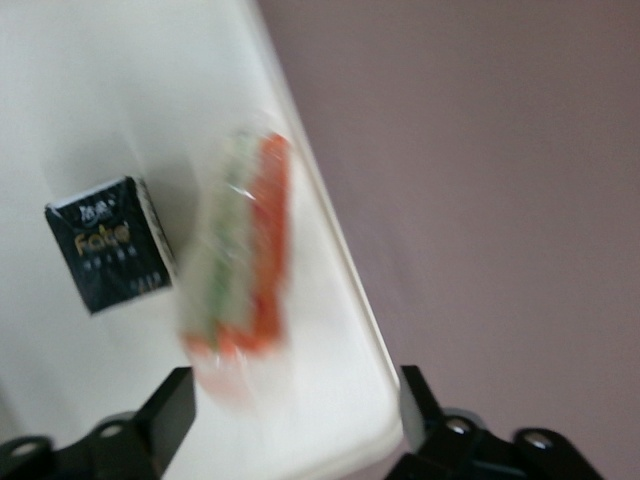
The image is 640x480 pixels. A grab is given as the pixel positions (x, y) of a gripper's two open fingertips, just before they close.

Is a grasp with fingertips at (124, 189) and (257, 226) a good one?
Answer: No

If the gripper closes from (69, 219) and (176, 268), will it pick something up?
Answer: No

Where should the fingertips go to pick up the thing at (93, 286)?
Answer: [[92, 181], [145, 306]]

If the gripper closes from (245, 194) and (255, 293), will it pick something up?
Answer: No

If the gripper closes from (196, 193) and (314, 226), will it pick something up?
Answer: Yes

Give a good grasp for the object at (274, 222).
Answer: [[195, 238], [301, 261]]

